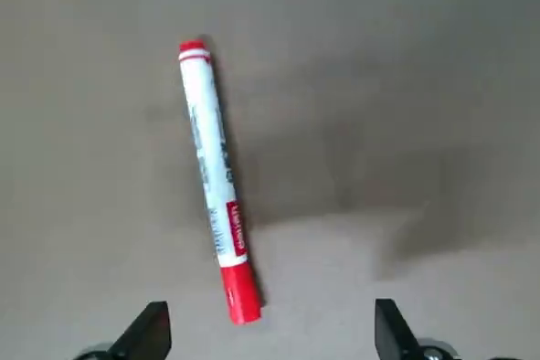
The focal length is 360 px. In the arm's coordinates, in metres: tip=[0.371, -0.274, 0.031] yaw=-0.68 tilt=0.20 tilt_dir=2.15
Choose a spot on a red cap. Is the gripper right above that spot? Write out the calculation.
Red cap: pixel (240, 288)
Where the gripper would land: (288, 297)
Gap right in the image ≈ -0.022 m
Gap up in the image ≈ 0.007 m
Image right, in the arm's axes = (cos(yaw), sin(yaw)) = (cos(-0.68), sin(-0.68)) = (0.778, -0.629)
Image up, in the arm's axes = (-sin(yaw), cos(yaw)) = (0.629, 0.778)
Move = gap right * image right + gap up * image up = -0.022 * (0.778, -0.629) + 0.007 * (0.629, 0.778) = (-0.013, 0.019) m
New position = tip + move = (0.371, -0.274) + (-0.013, 0.019) = (0.358, -0.255) m
Length of the move = sqrt((-0.013)^2 + 0.019^2) = 0.023 m
Lined up (within 0.02 m)? 0.023 >= 0.02, so no
